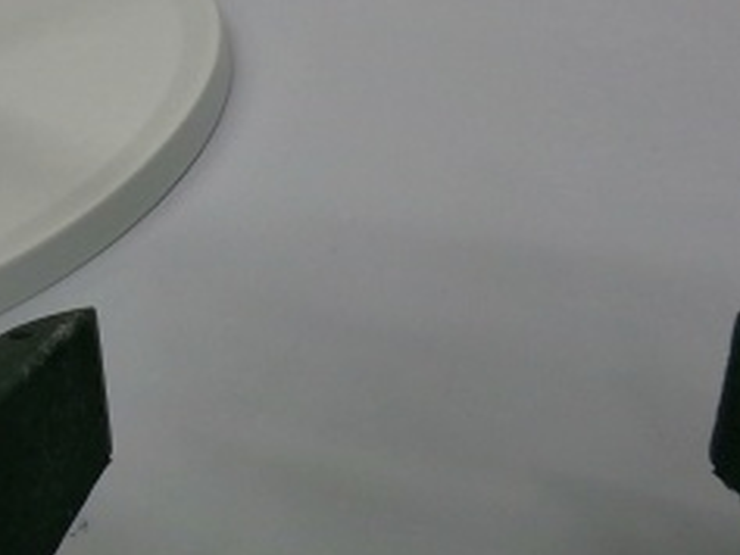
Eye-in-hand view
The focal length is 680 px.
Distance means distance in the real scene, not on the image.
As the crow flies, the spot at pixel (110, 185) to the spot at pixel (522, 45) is 131 mm.
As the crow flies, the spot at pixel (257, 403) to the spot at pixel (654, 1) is 189 mm.
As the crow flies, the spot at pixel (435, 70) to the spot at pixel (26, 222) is 123 mm.
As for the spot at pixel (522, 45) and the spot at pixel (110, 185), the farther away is the spot at pixel (522, 45).
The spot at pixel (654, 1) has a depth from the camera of 228 mm.
